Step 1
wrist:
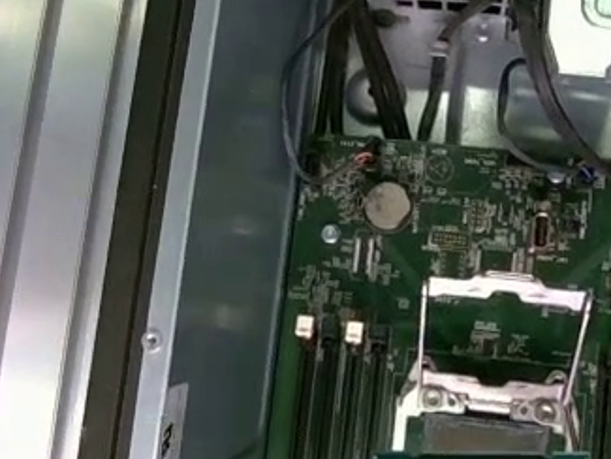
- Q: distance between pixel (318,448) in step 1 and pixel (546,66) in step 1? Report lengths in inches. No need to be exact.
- 7in
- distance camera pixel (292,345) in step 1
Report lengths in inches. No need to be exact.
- 13in
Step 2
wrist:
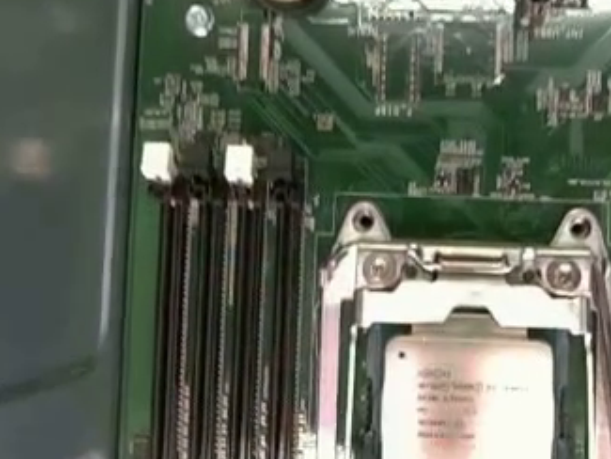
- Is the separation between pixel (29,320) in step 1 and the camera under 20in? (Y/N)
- Y
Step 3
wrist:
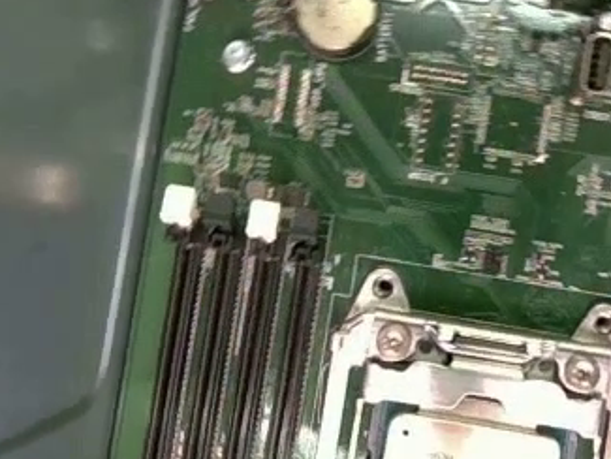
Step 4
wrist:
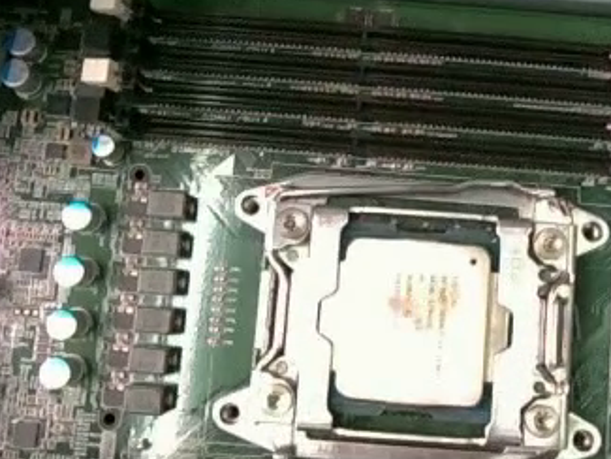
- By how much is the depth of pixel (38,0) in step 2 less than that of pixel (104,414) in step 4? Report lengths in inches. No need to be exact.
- 2in
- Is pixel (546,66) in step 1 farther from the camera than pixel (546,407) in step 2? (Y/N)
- Y
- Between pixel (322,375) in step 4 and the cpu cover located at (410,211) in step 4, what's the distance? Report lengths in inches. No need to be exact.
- 2in
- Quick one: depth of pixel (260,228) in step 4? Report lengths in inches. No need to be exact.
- 8in
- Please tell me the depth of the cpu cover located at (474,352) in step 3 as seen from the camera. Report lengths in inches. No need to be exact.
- 7in
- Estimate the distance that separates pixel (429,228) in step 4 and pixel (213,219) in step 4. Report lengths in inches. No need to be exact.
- 2in
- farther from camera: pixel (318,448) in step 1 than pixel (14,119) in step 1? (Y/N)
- N
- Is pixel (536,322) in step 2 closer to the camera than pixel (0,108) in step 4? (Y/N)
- Y
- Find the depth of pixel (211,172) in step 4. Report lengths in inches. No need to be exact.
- 8in
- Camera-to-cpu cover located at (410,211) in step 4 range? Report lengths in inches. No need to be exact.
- 8in
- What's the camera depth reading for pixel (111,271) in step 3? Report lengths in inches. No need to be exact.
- 7in
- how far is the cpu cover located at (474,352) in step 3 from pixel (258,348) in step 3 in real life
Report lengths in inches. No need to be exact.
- 2in
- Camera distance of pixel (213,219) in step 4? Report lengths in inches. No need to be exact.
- 8in
